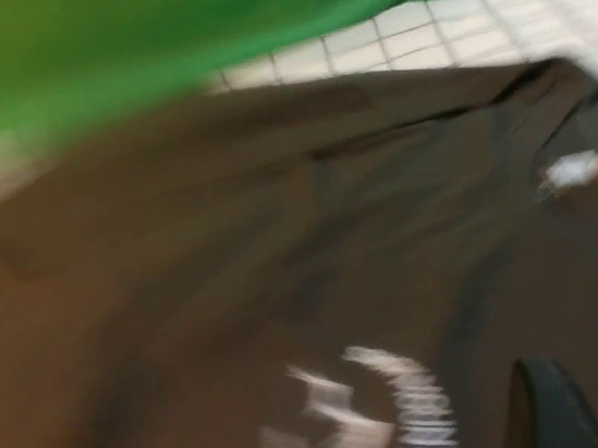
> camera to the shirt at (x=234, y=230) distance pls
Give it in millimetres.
Its depth is about 437 millimetres.
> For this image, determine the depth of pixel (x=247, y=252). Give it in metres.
Close to 0.415 metres.
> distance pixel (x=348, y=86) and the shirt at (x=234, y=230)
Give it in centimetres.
Around 16.2 centimetres.
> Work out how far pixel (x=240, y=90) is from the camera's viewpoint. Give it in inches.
22.5 inches.
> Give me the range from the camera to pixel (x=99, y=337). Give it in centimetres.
Depth: 40.0 centimetres.
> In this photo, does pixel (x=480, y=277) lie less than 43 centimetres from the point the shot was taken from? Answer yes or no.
yes
